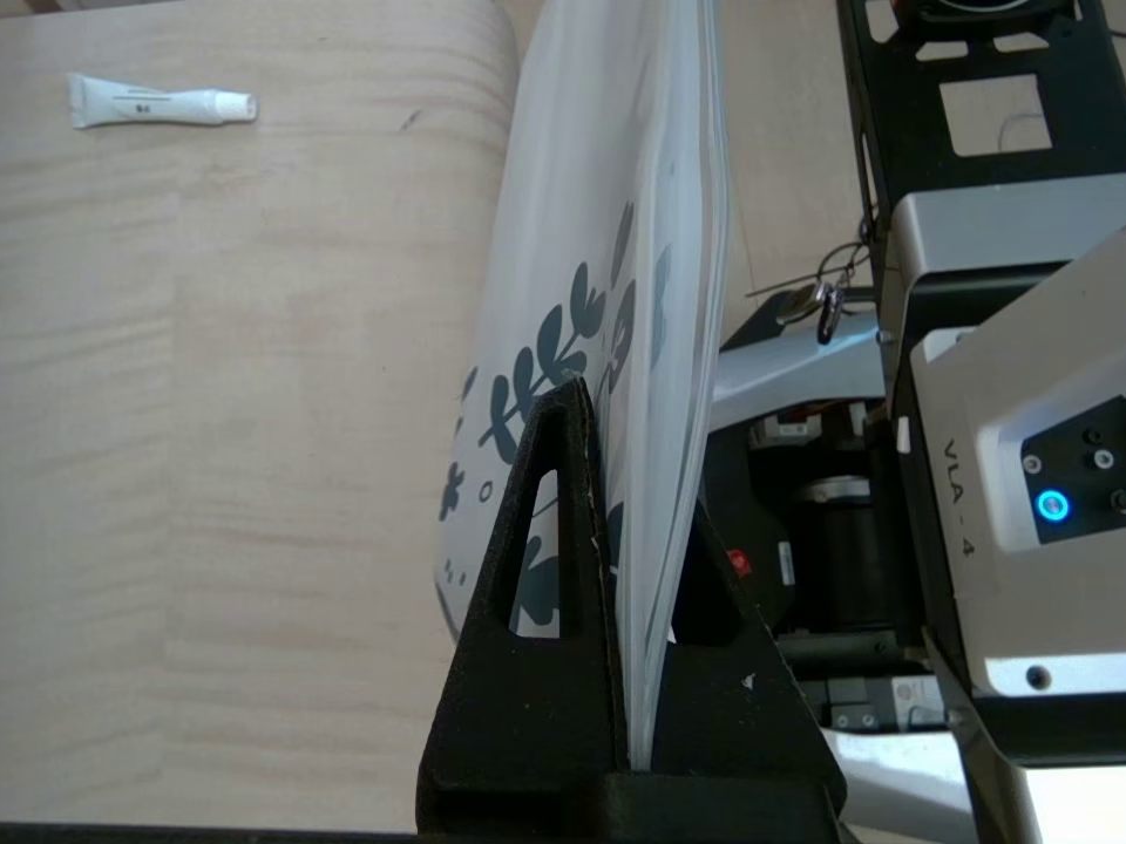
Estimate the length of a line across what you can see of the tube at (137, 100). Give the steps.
True span ≈ 7.2 cm
Endpoints: (70, 100), (256, 100)
Apparent span = 256 − 70 = 186 px
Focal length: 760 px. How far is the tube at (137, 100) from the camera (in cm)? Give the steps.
Distance from the camera = focal length × true span / apparent span = 760 × 7.2 / 186 = 29.4 cm
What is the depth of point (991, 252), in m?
0.428
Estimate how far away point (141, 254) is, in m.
0.273
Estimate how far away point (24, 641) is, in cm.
23.7
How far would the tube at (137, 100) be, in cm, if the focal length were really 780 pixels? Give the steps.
Distance from the camera = focal length × true span / apparent span = 780 × 7.2 / 186 = 30.2 cm
